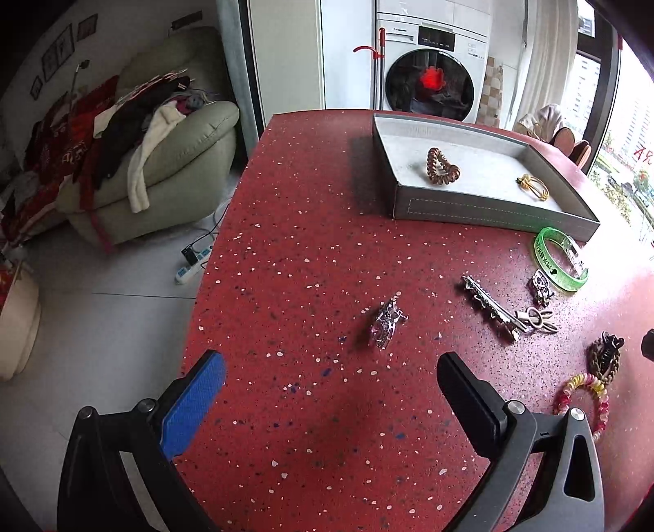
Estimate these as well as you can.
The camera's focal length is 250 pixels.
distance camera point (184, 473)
0.098 m

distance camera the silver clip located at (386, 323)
0.140 m

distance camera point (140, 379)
0.640 m

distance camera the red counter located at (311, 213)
0.225 m

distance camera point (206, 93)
0.817 m

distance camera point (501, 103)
0.940 m

